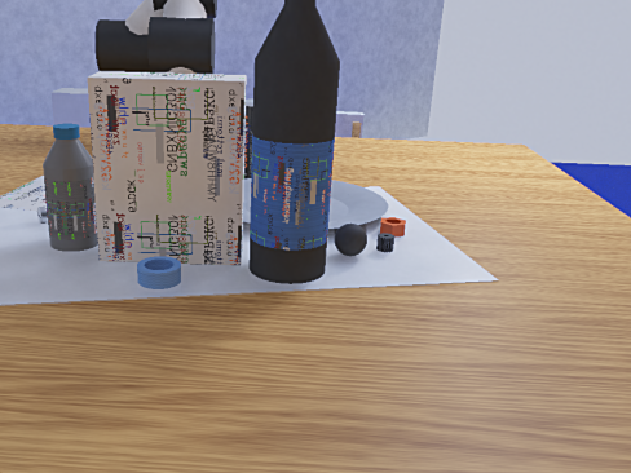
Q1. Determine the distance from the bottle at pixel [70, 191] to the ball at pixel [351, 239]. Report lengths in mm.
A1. 334 mm.

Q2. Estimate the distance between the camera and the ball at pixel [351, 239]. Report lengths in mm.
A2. 789 mm.

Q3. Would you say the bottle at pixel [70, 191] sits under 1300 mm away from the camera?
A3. Yep.

